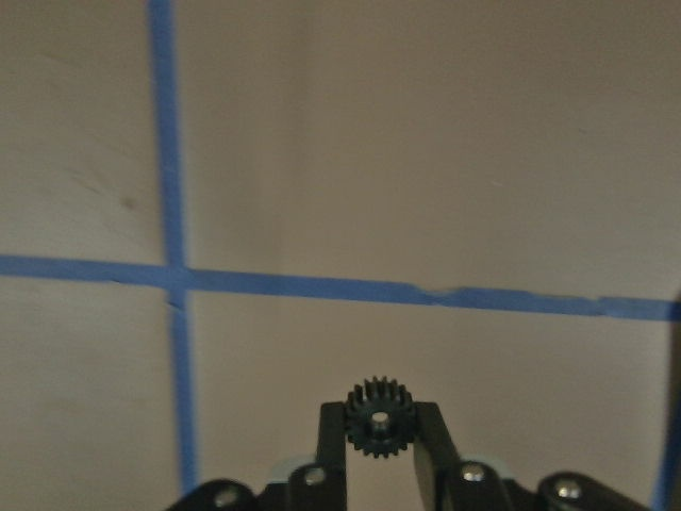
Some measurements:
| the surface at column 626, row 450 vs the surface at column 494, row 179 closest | the surface at column 494, row 179 |
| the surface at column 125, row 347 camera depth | 23.0 cm |
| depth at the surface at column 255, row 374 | 23.3 cm |
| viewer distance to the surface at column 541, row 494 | 10.1 cm |
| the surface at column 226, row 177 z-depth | 20.8 cm |
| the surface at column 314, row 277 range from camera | 22.0 cm |
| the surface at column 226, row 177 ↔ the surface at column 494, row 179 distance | 11.3 cm |
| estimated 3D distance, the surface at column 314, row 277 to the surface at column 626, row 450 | 17.7 cm |
